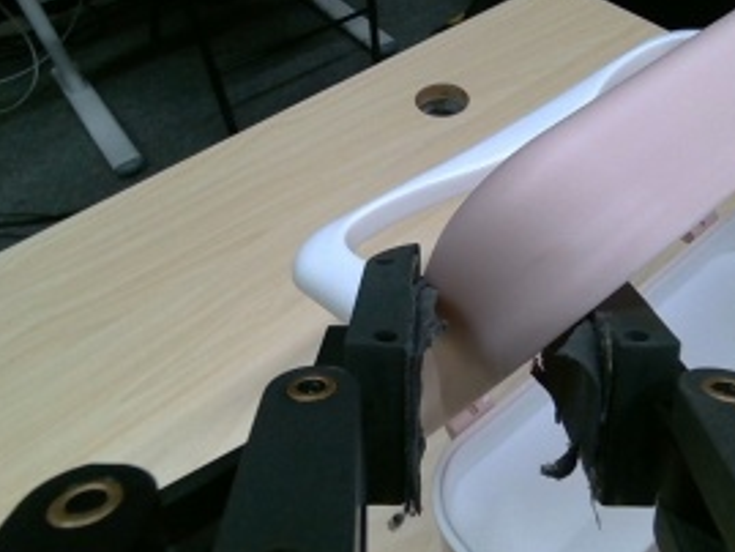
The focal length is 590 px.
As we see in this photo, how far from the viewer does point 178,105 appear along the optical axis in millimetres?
1570

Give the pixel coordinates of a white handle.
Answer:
[331,266]

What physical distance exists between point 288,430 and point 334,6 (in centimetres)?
179.7

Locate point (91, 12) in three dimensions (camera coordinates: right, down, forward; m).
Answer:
(-0.805, -0.778, 1.821)

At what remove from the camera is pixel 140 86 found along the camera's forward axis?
1.627m

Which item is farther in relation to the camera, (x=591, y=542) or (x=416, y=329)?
(x=591, y=542)

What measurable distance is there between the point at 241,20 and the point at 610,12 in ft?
4.628

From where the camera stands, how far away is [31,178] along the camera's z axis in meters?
1.453

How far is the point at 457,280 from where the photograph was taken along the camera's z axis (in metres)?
0.090

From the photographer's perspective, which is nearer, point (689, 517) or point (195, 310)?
point (689, 517)

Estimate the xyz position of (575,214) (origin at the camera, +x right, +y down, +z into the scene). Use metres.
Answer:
(0.028, -0.008, 0.078)

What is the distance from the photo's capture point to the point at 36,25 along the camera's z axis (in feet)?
4.662

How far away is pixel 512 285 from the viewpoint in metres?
0.083

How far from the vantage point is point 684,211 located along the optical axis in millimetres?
77

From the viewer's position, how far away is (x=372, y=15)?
138.0 cm

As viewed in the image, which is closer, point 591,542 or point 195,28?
point 591,542

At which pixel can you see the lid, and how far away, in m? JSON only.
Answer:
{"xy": [624, 170], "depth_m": 0.076}

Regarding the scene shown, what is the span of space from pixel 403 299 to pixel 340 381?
1.9 centimetres

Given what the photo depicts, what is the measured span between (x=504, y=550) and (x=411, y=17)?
5.713 feet
